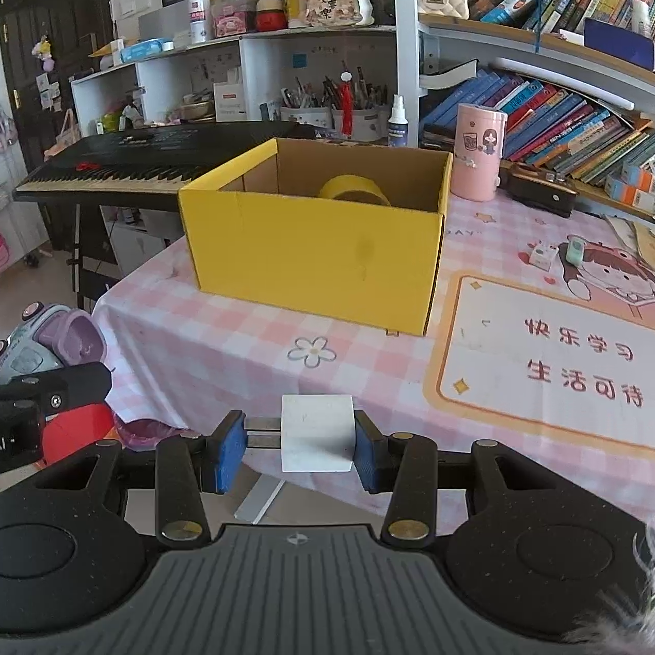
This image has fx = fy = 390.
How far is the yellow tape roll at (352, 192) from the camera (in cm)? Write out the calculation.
Physical size ≈ 6.7 cm
Edges: (323, 185), (382, 191)
Size in the image = √((382 - 323)² + (191 - 185)²) = 59 px
Distance = focal length × physical size / size in the image = 390 × 6.7 / 59 = 44.3 cm
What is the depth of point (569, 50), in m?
0.419
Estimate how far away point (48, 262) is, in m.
2.115
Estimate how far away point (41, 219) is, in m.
2.111
